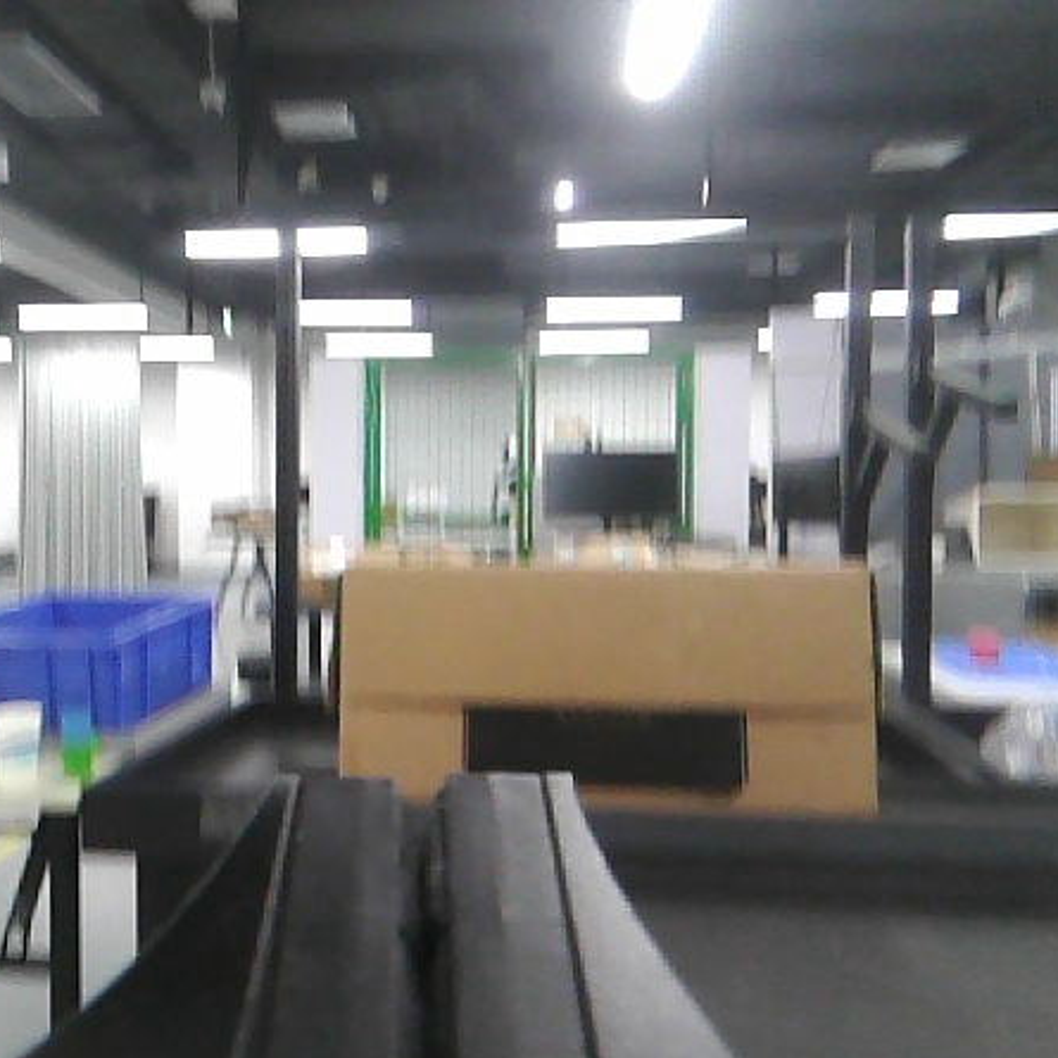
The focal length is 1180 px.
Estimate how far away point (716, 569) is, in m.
1.02
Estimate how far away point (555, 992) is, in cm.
7.9
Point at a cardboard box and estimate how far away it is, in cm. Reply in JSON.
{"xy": [766, 643], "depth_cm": 104.6}
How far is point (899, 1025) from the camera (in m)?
0.77
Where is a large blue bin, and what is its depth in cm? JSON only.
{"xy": [117, 655], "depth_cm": 165.5}
